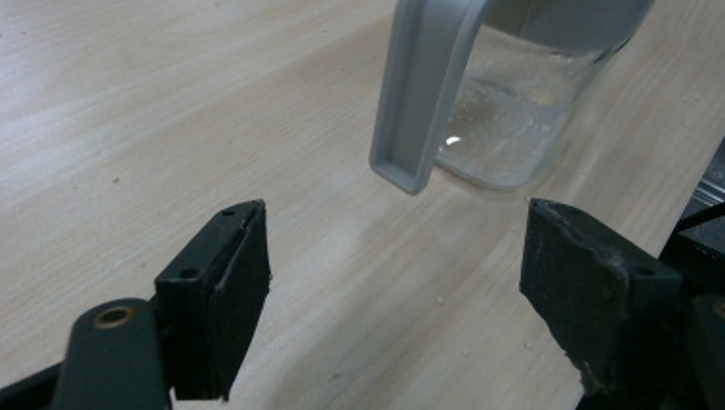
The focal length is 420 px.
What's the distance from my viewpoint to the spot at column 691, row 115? 22.3 cm.
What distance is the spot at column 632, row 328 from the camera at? 6.5 cm.
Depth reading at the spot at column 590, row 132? 20.8 cm.
